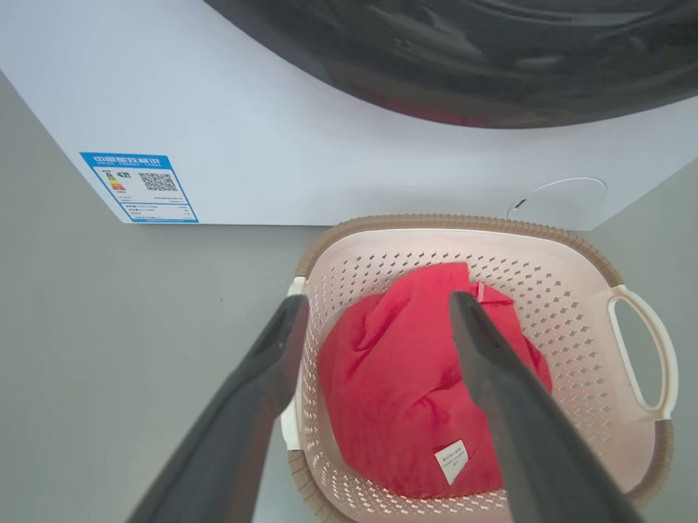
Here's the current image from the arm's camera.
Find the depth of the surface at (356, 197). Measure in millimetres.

371 millimetres

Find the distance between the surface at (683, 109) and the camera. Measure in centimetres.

25.6 centimetres

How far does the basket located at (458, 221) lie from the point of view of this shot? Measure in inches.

12.0 inches

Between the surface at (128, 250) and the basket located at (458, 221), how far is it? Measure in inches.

14.1 inches

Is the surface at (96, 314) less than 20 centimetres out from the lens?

No

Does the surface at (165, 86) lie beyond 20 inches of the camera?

No

